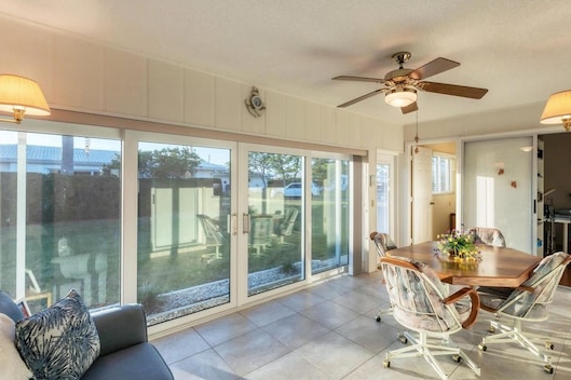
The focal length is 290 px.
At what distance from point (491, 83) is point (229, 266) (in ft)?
11.9

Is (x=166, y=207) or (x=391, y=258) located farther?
(x=166, y=207)

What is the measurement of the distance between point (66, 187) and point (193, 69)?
5.04 feet

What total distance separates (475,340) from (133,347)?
2833 mm

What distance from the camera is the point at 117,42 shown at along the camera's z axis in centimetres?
239

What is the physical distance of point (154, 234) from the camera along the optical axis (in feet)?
9.53

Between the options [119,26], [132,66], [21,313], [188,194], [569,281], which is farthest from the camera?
[569,281]

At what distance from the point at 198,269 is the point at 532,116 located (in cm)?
485

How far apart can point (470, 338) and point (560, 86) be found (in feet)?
9.96

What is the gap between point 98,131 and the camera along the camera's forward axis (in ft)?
8.41

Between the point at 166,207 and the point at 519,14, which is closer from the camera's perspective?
the point at 519,14

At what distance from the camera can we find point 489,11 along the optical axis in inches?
71.5

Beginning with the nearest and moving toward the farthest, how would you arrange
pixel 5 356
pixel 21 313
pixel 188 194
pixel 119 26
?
pixel 5 356
pixel 21 313
pixel 119 26
pixel 188 194

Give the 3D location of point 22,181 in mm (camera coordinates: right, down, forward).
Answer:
(-2023, -67, 2308)

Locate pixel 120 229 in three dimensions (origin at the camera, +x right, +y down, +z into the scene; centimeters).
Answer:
(-149, 35, 270)

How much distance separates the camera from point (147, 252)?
2.87 m

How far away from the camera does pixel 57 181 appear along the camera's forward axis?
8.03 ft

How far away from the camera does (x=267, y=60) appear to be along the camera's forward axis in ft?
8.76

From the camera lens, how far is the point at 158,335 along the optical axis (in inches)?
113

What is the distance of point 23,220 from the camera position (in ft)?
7.60

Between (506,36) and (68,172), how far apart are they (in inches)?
145

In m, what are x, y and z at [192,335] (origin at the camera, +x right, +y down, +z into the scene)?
(-0.89, 1.40, 2.90)

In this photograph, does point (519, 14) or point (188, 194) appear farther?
point (188, 194)
